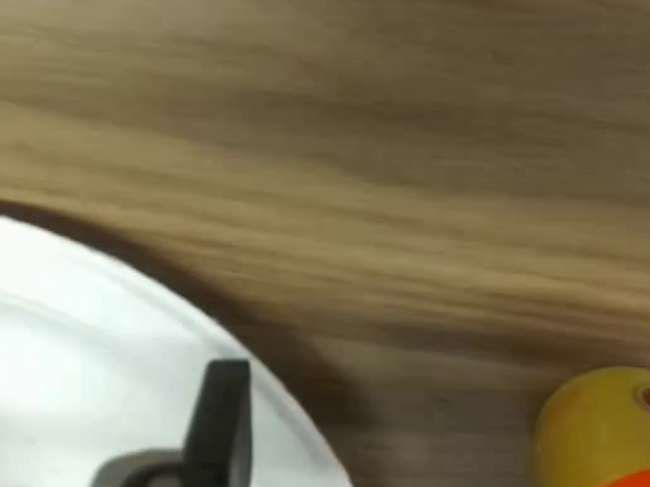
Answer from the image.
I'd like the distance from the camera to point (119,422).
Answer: 22.3 cm.
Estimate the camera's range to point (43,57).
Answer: 19.3 cm.
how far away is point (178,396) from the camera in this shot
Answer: 21.8 cm.
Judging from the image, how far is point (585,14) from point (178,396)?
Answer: 12.3 cm.
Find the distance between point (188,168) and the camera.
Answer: 20.1 cm.
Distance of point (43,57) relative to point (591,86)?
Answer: 11.3 cm.
